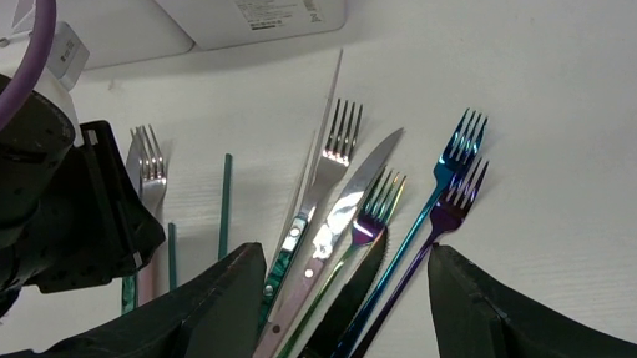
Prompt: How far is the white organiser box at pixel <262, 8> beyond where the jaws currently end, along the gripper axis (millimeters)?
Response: 290 mm

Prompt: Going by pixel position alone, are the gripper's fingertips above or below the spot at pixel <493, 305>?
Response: above

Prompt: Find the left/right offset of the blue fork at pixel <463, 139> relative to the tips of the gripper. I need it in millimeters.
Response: 87 mm to the right

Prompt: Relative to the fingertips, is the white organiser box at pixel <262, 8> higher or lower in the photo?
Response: higher

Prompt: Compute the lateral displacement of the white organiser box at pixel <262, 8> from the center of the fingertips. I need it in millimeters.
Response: 68 mm to the left

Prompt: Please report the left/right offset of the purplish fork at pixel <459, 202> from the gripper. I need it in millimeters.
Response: 82 mm to the right

